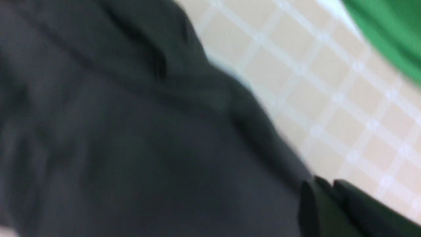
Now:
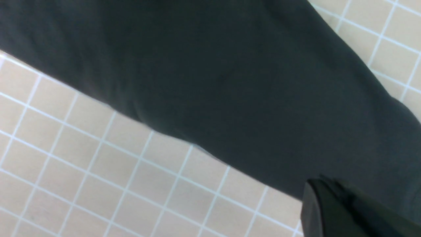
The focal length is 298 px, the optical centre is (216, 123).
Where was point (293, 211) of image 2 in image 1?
out of view
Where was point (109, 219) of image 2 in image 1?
out of view
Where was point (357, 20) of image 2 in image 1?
[333, 127]
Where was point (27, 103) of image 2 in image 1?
out of view
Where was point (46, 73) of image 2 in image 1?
out of view
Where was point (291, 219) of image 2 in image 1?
out of view
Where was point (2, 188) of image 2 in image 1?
out of view
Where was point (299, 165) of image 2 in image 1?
out of view
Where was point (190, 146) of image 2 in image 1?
out of view
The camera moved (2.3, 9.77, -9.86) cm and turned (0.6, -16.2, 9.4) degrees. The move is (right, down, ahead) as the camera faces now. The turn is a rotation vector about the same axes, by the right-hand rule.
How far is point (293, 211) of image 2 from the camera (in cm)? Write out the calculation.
Match in image 1: out of view, so can't triangulate
Depth ≈ 33.2 cm
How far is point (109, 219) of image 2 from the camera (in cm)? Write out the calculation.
Match in image 1: out of view, so can't triangulate
Depth ≈ 33.7 cm
